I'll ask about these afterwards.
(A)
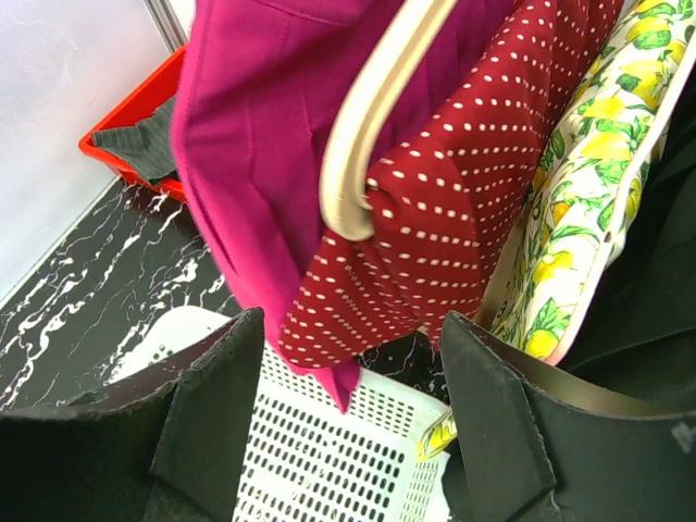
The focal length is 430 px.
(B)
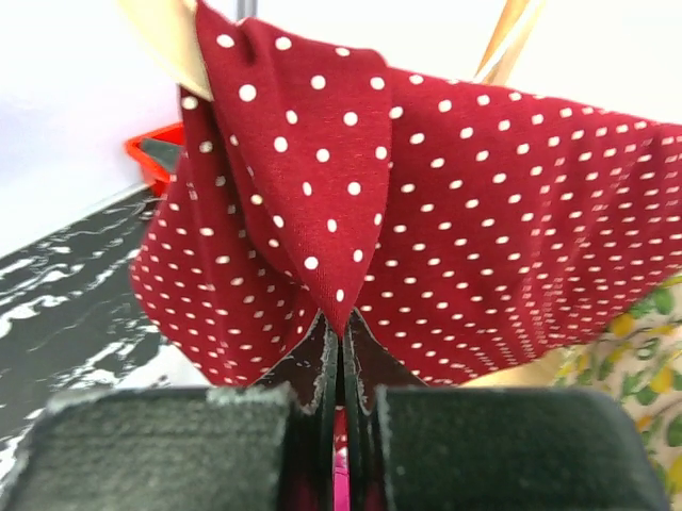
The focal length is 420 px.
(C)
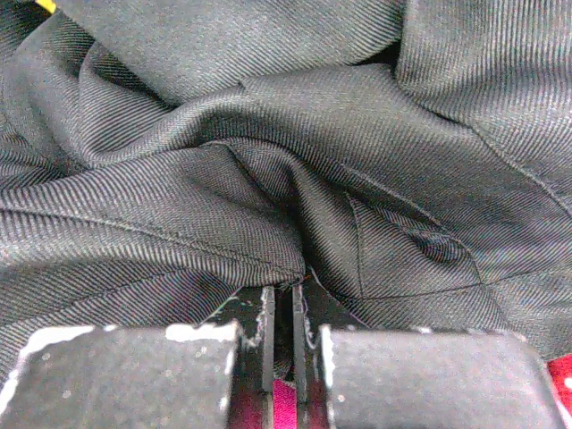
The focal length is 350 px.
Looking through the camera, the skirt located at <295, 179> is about 109 mm away.
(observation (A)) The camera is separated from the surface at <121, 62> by 741 mm.
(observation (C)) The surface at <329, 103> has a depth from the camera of 93 mm.
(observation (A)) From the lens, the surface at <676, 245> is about 183 mm away.
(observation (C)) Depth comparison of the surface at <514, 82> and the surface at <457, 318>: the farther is the surface at <457, 318>.
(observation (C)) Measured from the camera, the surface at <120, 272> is 92 mm away.
